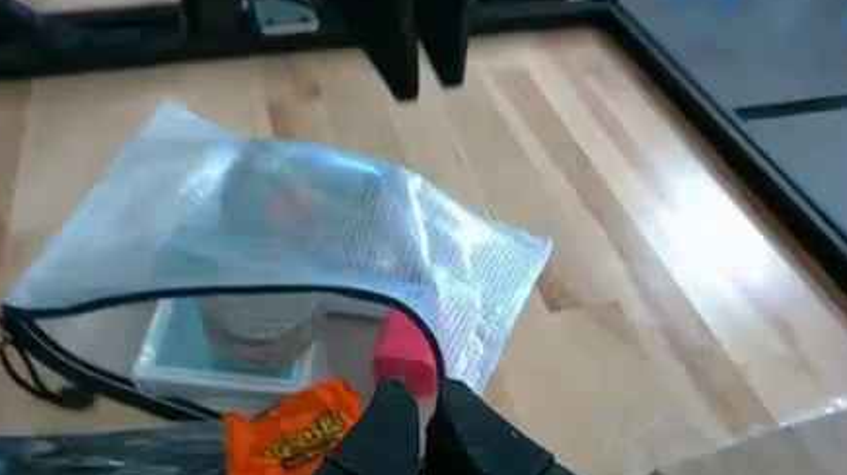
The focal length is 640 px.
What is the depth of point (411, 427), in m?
0.083
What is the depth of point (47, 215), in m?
0.429
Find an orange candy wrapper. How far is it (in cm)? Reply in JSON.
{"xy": [281, 440], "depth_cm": 31.2}
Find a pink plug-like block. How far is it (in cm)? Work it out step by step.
Position in the image: (402, 351)
Opposite edges: (379, 340), (435, 366)
Size in the image = √((435 − 379)² + (366 − 340)²) = 62 px
Real size ≈ 3.3 cm
Distance = focal length × real size ÷ size in the image = 640 × 3.3 ÷ 62 = 34.1 cm
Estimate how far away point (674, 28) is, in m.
2.463
